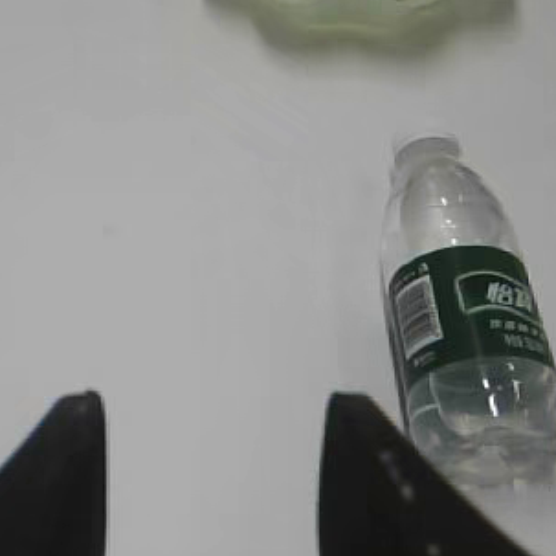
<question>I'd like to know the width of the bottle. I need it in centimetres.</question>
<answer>5.9 centimetres</answer>
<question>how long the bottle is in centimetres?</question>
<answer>16.4 centimetres</answer>
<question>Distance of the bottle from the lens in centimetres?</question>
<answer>34.2 centimetres</answer>
